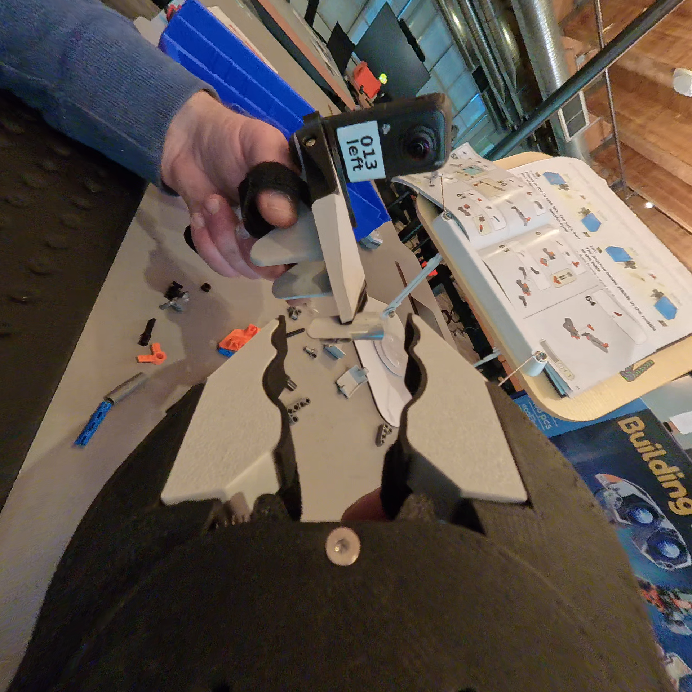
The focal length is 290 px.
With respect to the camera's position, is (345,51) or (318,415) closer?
(318,415)

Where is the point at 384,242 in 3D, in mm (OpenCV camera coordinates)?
(100, -270, 759)

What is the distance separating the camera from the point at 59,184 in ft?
0.641

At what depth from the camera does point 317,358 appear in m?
0.328

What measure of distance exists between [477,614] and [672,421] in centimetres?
663.3

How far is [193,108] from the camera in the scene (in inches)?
7.78

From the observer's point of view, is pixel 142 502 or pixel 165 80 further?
pixel 165 80

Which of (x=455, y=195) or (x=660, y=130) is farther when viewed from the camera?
(x=660, y=130)

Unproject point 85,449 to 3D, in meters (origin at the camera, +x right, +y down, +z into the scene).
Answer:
(-0.138, 0.055, 0.154)

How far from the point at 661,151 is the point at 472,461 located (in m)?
6.179

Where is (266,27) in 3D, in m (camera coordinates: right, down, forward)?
(-0.367, -1.471, 1.342)

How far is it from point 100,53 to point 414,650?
31.2 centimetres

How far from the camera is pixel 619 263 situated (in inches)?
13.81

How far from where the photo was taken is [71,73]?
0.182 metres

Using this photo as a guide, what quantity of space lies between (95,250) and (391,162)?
0.709 feet

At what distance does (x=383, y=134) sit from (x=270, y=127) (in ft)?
0.256

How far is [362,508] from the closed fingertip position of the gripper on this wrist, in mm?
173

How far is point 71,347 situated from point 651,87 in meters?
6.636

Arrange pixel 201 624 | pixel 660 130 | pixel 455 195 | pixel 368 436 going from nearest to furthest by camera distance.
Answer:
pixel 201 624 → pixel 368 436 → pixel 455 195 → pixel 660 130

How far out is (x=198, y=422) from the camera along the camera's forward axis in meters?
0.077

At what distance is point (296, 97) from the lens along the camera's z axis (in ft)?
1.469

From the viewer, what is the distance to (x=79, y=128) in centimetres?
20.2

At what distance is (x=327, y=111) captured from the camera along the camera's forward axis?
1.300 m

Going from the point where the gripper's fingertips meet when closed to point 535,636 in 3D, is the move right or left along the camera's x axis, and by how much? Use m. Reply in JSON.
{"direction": "right", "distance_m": 0.026}

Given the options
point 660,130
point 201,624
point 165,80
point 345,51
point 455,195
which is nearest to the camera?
point 201,624

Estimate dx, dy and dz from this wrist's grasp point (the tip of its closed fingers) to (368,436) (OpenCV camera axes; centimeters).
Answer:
(2.5, 11.5, 16.8)

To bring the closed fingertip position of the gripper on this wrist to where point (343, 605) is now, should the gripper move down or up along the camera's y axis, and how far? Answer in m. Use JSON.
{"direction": "down", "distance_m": 0.053}
